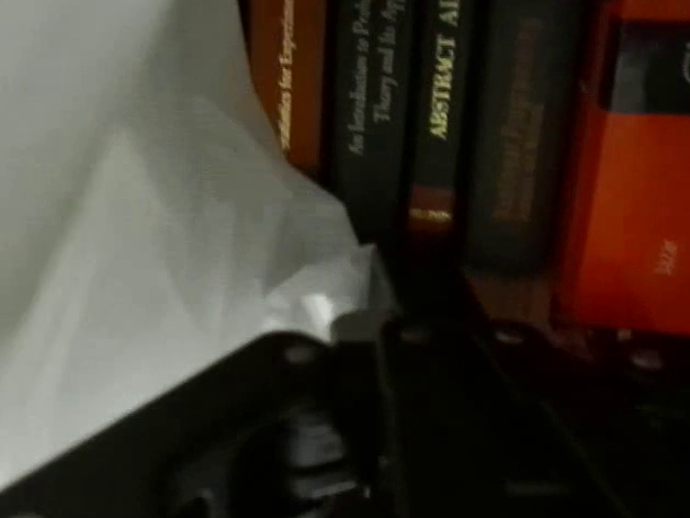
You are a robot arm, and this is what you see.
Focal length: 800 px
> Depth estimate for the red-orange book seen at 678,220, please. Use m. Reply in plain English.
Seen from the camera, the red-orange book seen at 678,220 lies at a depth of 0.279 meters.
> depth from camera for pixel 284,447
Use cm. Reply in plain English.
Pixel 284,447 sits 12.1 centimeters from the camera.
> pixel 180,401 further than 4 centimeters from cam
Yes
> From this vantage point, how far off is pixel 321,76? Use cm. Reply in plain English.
Pixel 321,76 sits 31.2 centimeters from the camera.
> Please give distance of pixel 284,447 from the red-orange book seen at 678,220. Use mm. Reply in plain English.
Pixel 284,447 and the red-orange book seen at 678,220 sit about 203 millimeters from each other.
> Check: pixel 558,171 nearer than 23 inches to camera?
Yes
